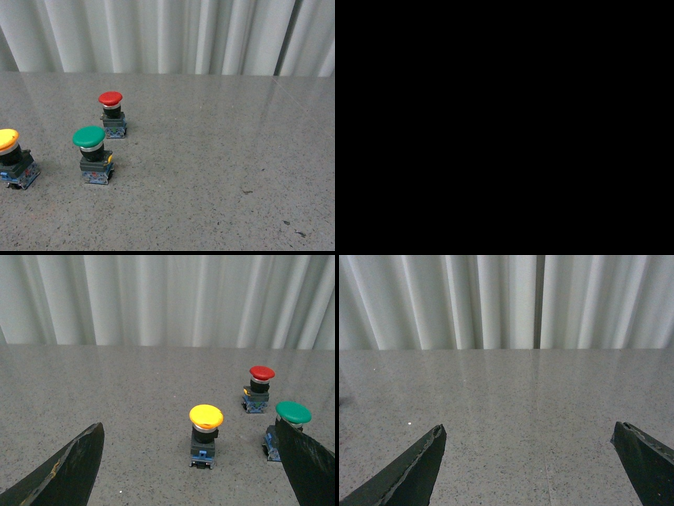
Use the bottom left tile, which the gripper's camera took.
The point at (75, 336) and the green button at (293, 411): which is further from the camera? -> The more distant is the point at (75, 336).
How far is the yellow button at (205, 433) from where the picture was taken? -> 23.8 cm from the camera.
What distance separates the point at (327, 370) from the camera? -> The depth is 52.3 cm.
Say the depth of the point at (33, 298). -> Approximately 64.5 cm.
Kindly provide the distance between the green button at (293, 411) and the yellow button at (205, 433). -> Looks like 11.0 cm.
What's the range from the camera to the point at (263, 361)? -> Estimated at 56.9 cm.
